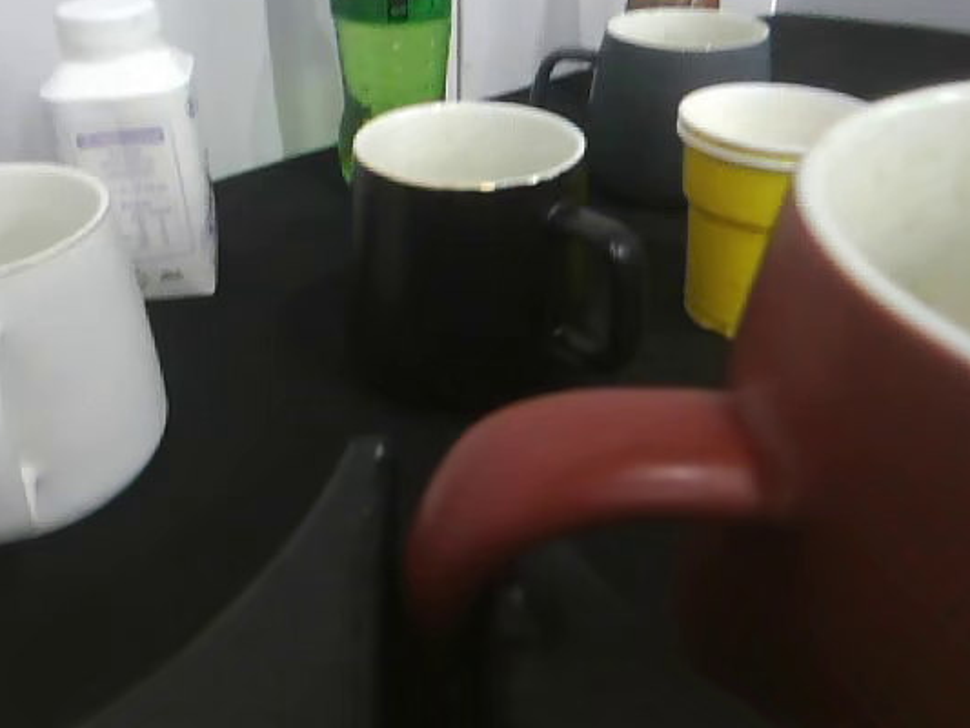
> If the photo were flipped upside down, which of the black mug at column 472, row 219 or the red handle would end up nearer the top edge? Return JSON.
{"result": "the red handle"}
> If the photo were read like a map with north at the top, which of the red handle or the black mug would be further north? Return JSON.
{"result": "the black mug"}
